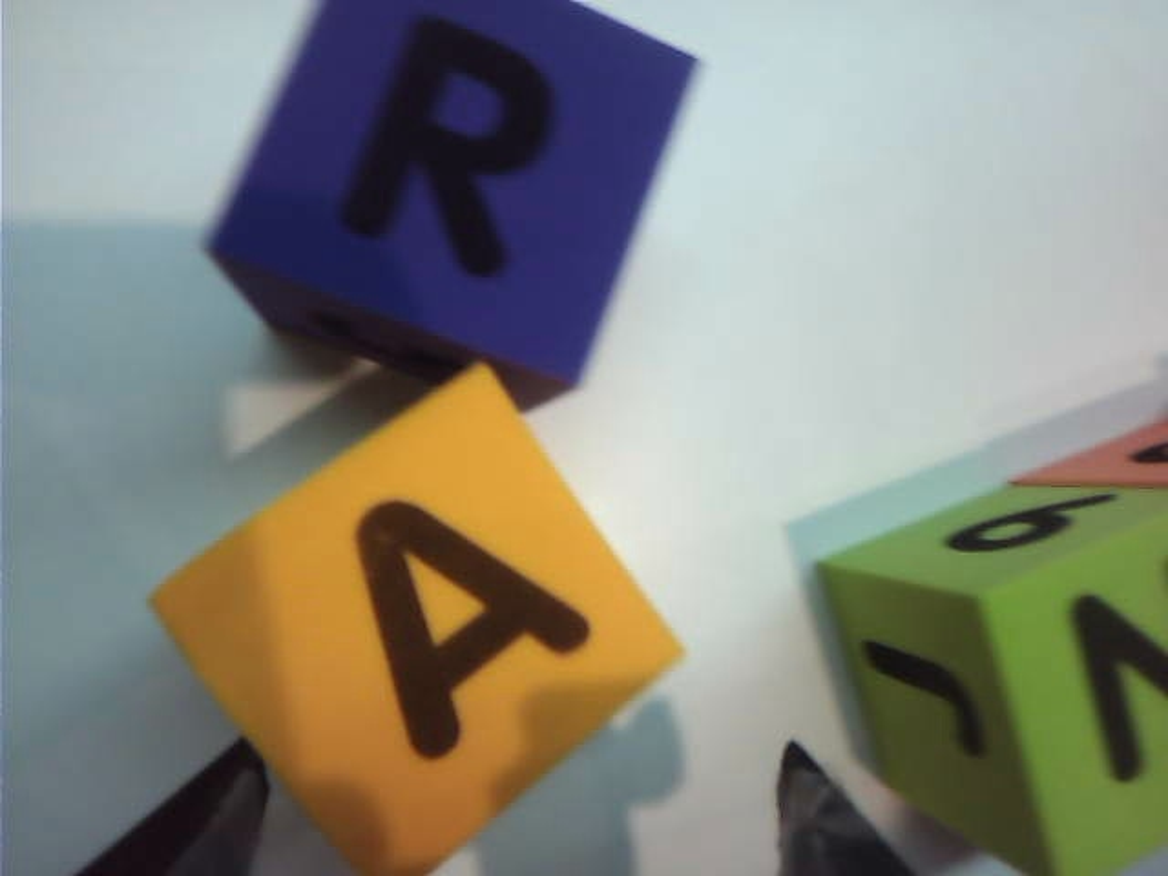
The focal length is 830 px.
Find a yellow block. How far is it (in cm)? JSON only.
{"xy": [415, 619], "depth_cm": 9.5}
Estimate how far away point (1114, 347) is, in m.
0.191
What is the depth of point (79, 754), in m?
0.136
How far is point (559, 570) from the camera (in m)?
0.100
